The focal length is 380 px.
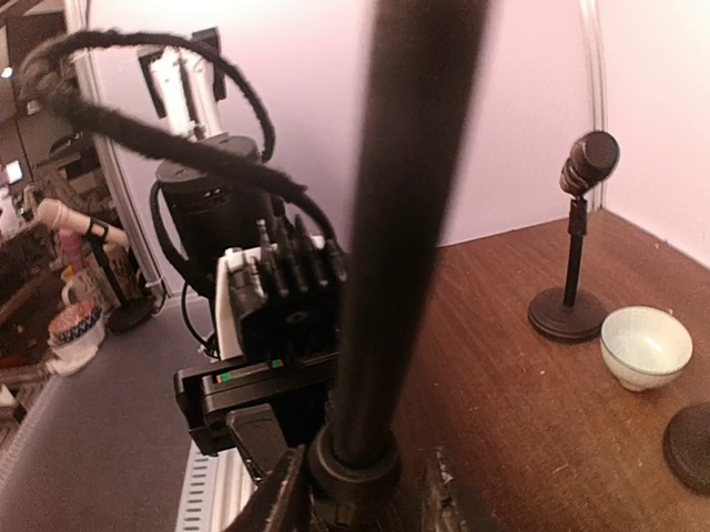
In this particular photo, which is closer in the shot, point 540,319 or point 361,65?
point 540,319

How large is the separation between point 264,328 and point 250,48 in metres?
0.63

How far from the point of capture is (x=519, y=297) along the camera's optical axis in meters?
0.53

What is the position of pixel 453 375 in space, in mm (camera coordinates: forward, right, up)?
(419, 108, -131)

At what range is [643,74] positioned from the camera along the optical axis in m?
0.53

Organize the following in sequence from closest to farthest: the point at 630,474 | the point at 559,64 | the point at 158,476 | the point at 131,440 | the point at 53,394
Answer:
the point at 630,474 < the point at 158,476 < the point at 131,440 < the point at 53,394 < the point at 559,64

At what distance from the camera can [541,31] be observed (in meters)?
0.61

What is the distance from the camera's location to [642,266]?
0.52 m

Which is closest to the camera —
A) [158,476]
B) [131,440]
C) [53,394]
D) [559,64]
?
[158,476]

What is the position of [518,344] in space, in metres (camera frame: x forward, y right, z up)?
(0.439, 0.199, -0.102)

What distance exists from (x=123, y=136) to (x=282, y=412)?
0.405 feet

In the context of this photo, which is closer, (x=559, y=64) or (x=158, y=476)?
(x=158, y=476)

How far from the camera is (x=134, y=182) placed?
625 millimetres

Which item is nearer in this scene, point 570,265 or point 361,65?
point 570,265

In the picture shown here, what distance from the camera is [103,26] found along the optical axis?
485 mm

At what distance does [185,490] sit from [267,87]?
0.62m

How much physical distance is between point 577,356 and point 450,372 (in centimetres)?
15.9

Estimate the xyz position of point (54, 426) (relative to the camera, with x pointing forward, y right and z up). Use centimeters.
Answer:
(41.0, -47.2, -25.2)

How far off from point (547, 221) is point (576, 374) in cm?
51.5

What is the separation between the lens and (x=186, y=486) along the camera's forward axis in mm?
325

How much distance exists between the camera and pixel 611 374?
1.162ft

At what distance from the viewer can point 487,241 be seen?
27.65 inches

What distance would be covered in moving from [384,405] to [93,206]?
4.276 feet
